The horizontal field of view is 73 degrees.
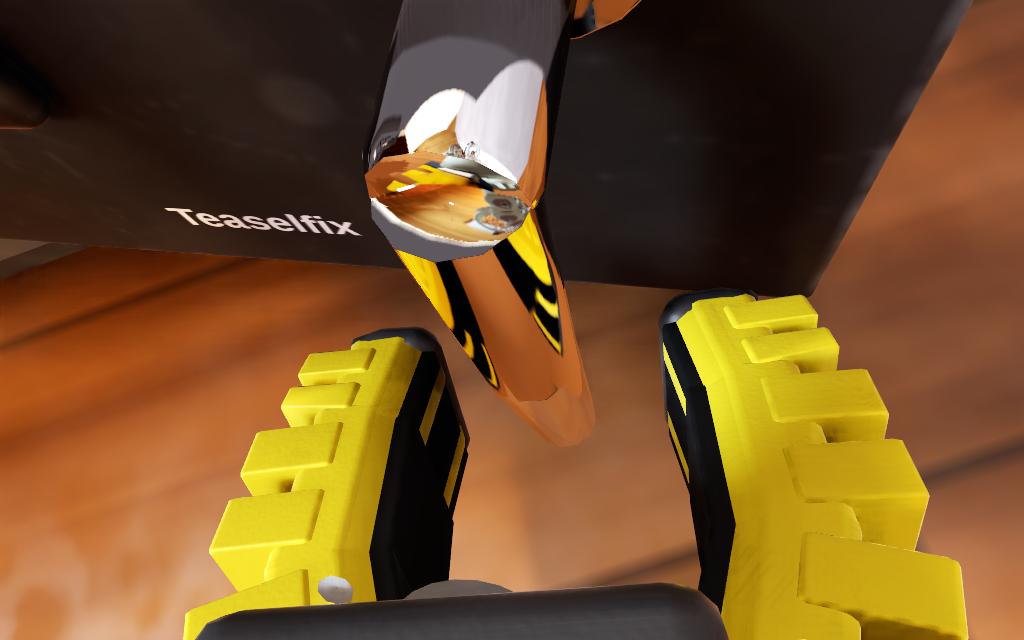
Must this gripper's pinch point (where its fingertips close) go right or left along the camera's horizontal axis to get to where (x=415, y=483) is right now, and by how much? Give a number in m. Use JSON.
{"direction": "left", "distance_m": 0.024}

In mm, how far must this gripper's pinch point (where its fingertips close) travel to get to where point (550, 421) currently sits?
4

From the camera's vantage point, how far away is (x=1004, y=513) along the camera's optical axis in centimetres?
18.2

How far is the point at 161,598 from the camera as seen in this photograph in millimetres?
213

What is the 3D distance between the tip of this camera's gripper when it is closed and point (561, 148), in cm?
5.0

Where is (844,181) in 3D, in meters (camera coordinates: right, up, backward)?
(0.062, 0.026, -0.129)

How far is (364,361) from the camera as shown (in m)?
0.12

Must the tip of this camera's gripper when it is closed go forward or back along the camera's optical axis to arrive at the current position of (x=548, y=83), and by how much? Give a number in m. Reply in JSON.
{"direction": "back", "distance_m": 0.059}

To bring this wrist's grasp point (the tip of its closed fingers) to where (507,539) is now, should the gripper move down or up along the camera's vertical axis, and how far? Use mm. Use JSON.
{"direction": "down", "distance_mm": 47}

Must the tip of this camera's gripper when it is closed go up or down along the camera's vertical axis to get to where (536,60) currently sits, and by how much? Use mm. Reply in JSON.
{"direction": "up", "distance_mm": 42}

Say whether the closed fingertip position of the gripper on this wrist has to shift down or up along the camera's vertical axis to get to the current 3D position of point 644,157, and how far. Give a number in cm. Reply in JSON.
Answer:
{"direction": "up", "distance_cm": 4.8}

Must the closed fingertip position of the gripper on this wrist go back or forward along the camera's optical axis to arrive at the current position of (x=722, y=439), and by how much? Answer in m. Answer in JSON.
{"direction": "back", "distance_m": 0.032}

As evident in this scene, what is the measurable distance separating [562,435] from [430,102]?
3.88 inches

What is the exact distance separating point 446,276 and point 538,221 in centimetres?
1.1

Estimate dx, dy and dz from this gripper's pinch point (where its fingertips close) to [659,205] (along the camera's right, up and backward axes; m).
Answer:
(0.023, 0.041, -0.019)

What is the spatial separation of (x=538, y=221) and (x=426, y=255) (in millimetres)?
12

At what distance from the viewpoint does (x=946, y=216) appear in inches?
8.46

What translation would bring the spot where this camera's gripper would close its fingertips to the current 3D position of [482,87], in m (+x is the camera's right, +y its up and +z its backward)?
(-0.011, 0.038, 0.065)

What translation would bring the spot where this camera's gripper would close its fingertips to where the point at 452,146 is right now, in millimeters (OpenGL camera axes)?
(-14, 32, 67)

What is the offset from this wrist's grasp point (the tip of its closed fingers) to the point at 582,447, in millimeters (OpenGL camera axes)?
(13, -21, -79)
